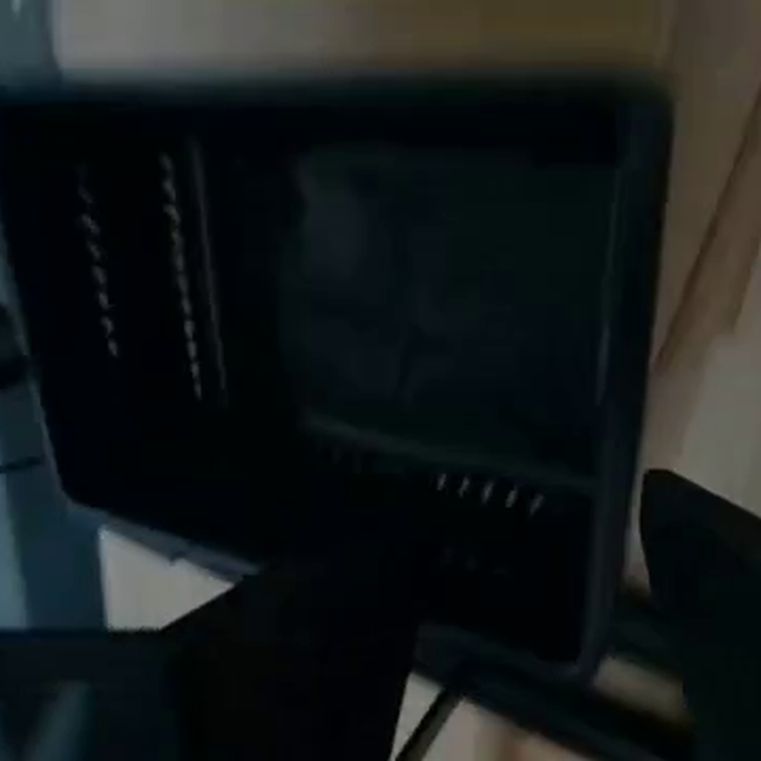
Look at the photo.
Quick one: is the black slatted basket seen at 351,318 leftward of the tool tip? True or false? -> True
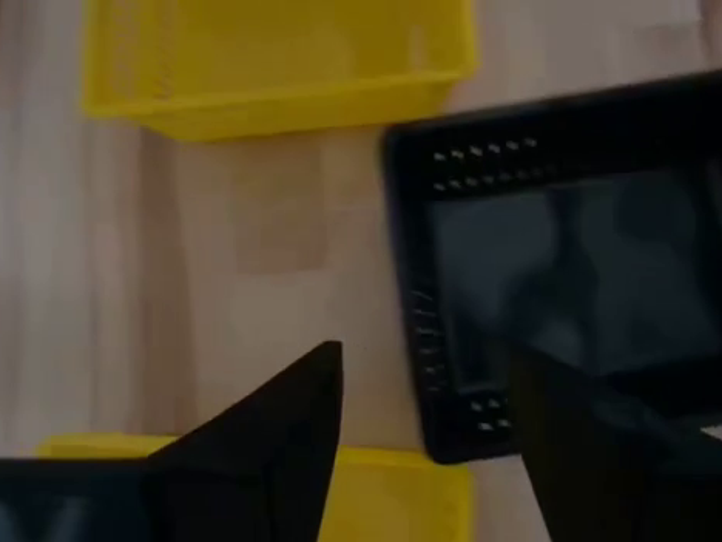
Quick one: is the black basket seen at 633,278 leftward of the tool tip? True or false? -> False
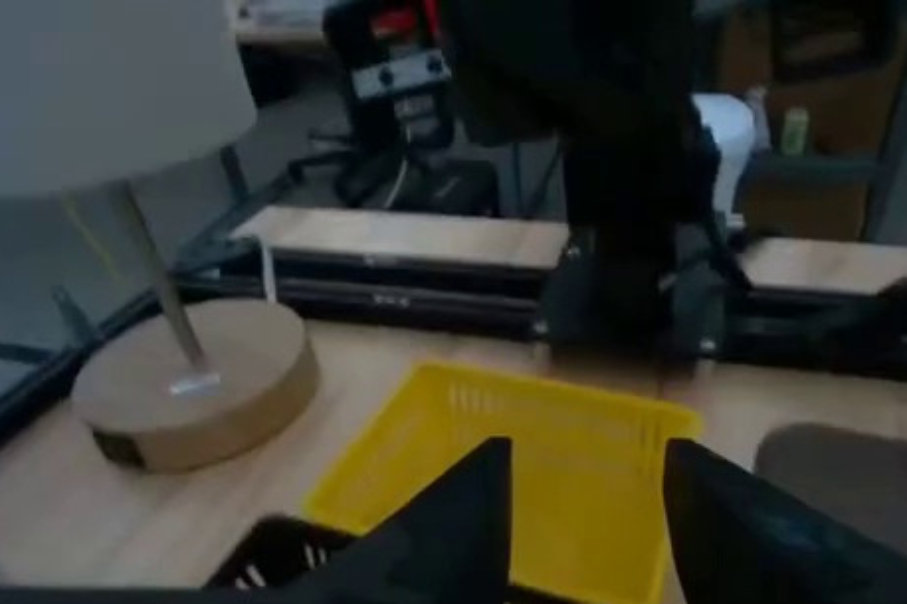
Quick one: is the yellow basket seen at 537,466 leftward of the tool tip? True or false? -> True
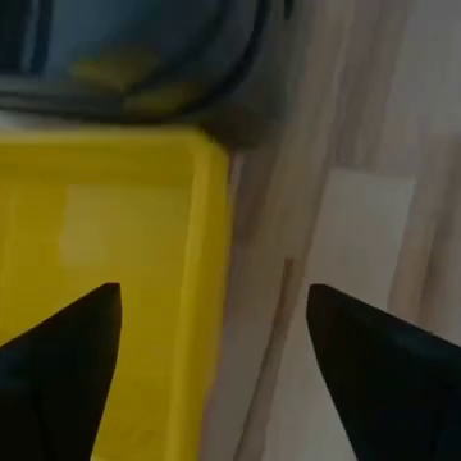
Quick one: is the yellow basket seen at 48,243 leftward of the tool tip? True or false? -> True
